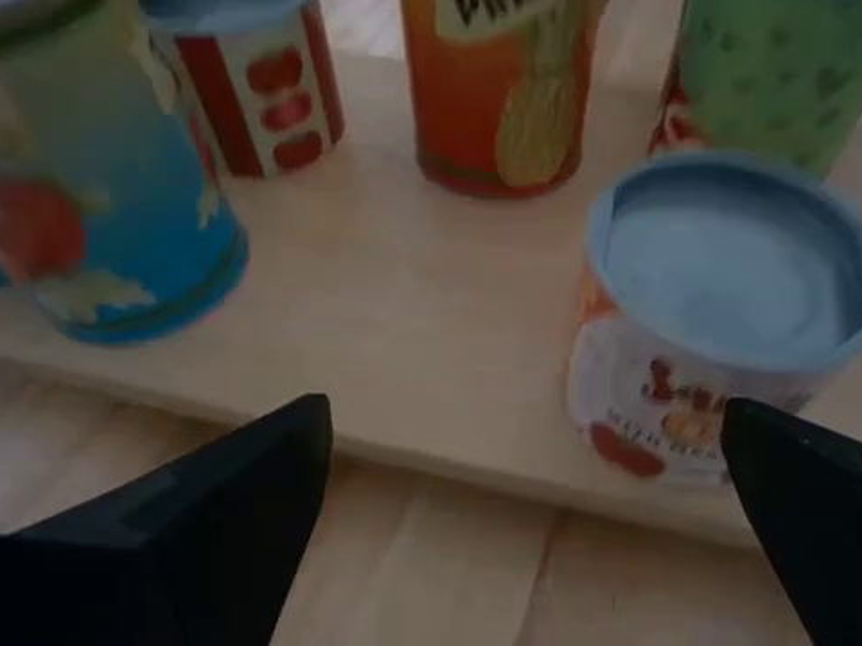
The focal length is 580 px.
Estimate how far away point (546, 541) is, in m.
0.190
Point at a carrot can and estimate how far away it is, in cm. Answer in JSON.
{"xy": [496, 51], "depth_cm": 18.0}
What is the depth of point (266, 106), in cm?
20.9
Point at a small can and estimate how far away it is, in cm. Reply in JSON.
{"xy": [245, 47], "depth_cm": 19.3}
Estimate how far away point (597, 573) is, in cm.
18.4
